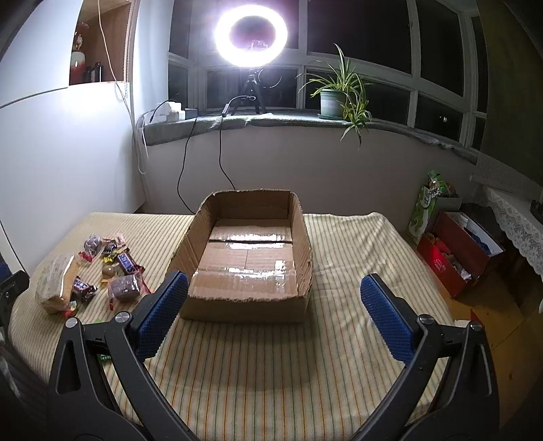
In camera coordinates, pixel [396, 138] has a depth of 64.1 centimetres.
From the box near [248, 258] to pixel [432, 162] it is 83.5 centimetres.
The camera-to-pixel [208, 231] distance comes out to 38.4 centimetres.
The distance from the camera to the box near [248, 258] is 33.7 centimetres.
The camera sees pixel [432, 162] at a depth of 66.9 centimetres.
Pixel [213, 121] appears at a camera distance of 64.2 centimetres.
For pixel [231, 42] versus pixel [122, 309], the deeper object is pixel [231, 42].
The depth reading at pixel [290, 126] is 64.7 centimetres.
